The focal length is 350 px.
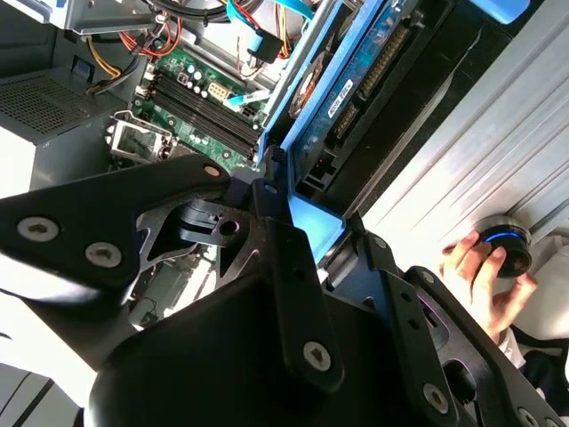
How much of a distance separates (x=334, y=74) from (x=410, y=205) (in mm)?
345

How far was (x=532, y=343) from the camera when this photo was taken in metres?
0.657

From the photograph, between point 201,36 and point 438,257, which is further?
point 438,257

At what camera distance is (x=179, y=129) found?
0.420 m

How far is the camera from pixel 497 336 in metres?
0.473

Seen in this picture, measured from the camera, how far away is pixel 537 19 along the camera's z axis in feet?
1.082

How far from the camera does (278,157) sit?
0.150 metres

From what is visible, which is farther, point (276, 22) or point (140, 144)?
point (140, 144)

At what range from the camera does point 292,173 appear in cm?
14.5

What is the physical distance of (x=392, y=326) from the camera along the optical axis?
0.273 feet

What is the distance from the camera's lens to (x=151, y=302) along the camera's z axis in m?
0.409

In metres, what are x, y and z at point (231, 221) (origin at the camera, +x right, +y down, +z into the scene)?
(-0.016, 0.003, 0.111)

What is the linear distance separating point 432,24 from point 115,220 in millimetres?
111

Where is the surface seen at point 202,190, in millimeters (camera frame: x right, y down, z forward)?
(-23, -6, 101)

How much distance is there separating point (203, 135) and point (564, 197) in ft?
1.417

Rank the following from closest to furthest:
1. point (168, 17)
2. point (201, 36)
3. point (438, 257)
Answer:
point (168, 17)
point (201, 36)
point (438, 257)

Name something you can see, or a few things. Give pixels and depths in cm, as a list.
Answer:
- disk [313,225]: 13.6 cm

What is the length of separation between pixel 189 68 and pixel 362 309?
0.355 m
